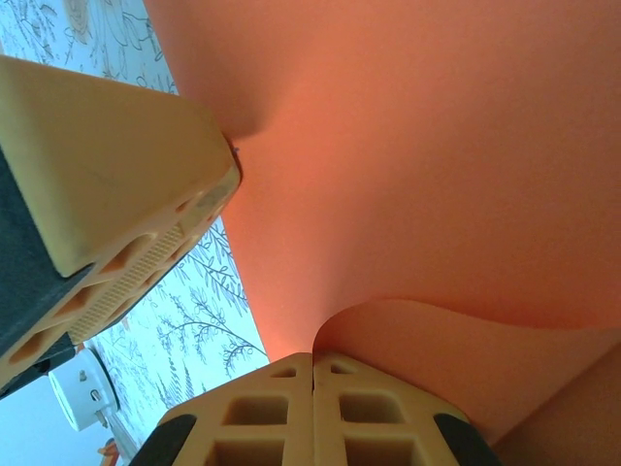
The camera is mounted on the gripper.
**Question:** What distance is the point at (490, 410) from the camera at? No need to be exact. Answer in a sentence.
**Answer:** The camera is 6 centimetres from the point at (490, 410).

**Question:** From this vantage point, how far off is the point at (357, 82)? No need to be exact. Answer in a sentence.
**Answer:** Its depth is about 6 centimetres.

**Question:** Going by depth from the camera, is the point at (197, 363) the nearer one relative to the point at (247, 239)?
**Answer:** no

